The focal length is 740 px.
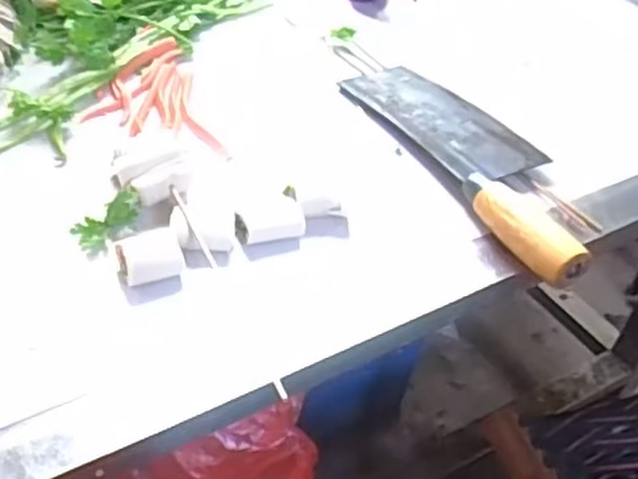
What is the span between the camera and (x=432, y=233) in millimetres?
492

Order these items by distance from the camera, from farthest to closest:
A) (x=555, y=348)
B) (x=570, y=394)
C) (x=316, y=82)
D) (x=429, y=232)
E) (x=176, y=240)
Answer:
1. (x=555, y=348)
2. (x=570, y=394)
3. (x=316, y=82)
4. (x=429, y=232)
5. (x=176, y=240)

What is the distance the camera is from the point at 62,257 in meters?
0.448

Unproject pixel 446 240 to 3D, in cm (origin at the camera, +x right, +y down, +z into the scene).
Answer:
(8.3, 0.0, 48.6)

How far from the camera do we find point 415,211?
0.508 metres

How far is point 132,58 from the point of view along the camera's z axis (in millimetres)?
600

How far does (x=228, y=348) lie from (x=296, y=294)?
5.9 centimetres

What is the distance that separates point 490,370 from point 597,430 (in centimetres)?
35.9

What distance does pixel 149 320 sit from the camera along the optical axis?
0.421 metres

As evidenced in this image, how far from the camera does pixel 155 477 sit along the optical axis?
2.081 feet

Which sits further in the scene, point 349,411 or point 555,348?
point 555,348

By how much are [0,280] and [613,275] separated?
1.047m

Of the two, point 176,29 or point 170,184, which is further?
point 176,29

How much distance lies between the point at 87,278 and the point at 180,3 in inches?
13.12

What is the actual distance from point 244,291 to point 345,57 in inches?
11.48

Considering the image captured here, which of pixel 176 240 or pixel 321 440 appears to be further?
pixel 321 440

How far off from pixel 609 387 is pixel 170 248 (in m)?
0.627

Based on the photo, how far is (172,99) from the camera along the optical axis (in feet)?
1.886

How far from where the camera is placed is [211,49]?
25.08 inches

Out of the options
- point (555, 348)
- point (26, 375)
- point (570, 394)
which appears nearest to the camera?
point (26, 375)

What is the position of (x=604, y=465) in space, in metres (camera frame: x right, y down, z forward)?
(0.256, 0.203, 0.673)

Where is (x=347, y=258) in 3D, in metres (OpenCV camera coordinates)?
(0.019, 0.012, 0.478)

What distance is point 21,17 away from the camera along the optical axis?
0.631 m
